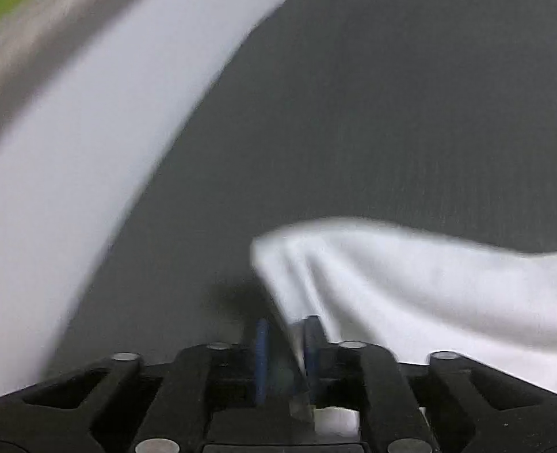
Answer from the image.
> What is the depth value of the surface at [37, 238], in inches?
10.2in
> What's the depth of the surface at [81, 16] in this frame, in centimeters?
26.2cm
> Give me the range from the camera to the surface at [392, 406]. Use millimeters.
71mm
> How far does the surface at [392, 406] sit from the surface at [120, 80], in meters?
0.315m
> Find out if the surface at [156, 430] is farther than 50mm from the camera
Yep
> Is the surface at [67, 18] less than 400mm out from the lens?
Yep
